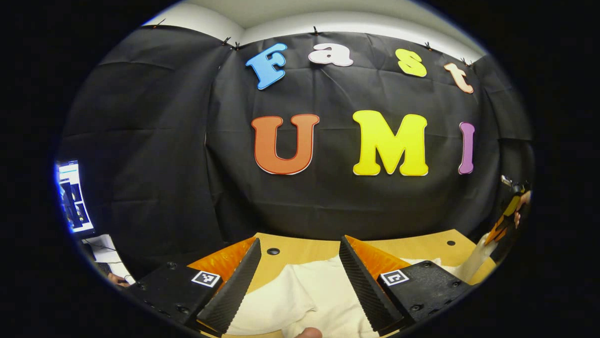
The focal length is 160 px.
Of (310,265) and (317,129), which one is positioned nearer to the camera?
(310,265)

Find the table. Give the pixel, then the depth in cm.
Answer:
[304,250], 54.9 cm

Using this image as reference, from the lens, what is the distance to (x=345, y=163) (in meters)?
0.61

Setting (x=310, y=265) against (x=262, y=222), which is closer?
(x=310, y=265)

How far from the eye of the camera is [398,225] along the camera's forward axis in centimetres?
56.7

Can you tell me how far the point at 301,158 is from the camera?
656 millimetres

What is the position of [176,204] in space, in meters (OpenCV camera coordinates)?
(-0.580, 0.182, 0.572)

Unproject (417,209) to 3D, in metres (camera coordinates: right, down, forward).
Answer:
(0.511, 0.198, 0.538)

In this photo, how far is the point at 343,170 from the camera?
61.2cm

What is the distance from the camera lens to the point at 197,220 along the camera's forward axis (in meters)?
0.66

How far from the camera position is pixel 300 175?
2.166ft

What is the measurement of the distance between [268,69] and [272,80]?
97 mm

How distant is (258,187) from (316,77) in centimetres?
64.1

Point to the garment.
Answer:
[309,300]

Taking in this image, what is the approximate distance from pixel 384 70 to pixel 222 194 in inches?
42.35

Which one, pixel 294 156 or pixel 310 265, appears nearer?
pixel 310 265

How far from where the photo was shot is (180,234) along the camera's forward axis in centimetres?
56.2

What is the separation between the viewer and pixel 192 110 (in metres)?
0.63

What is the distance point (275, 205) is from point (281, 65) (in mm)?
791
